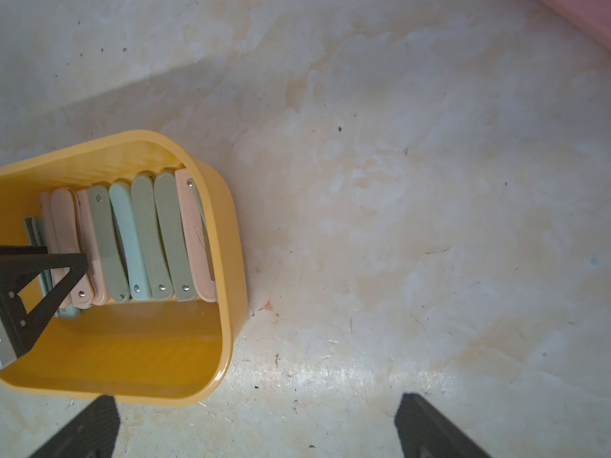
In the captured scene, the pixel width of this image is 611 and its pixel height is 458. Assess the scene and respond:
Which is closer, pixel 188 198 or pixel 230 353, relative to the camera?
pixel 230 353

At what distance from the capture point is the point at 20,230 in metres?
0.228

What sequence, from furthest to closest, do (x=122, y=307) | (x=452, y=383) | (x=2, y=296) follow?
1. (x=122, y=307)
2. (x=452, y=383)
3. (x=2, y=296)

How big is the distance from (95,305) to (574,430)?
35.8cm

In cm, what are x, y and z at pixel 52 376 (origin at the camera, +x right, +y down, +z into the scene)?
(-20.4, 11.2, 20.4)

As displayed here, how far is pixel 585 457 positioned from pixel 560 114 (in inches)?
7.58

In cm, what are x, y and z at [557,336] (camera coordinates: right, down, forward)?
(14.8, 6.0, 19.9)

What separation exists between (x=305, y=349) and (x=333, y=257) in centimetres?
7.2

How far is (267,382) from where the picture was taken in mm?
235

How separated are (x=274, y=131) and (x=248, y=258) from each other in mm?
91

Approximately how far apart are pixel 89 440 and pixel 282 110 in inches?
7.62

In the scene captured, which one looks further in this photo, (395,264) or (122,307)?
(122,307)

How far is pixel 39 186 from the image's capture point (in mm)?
213

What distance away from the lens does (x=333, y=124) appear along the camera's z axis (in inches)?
7.94

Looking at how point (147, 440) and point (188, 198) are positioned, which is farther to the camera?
point (147, 440)

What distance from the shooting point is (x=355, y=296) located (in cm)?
21.5

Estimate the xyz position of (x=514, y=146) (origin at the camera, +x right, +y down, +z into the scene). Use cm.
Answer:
(11.7, -4.4, 18.8)

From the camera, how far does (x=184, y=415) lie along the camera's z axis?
254mm

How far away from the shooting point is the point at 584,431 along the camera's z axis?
20.3 centimetres

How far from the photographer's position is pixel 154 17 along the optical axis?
212mm

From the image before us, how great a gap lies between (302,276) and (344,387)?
8.5cm

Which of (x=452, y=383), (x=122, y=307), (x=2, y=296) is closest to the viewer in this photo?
(x=2, y=296)

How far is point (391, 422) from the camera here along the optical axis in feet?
0.731
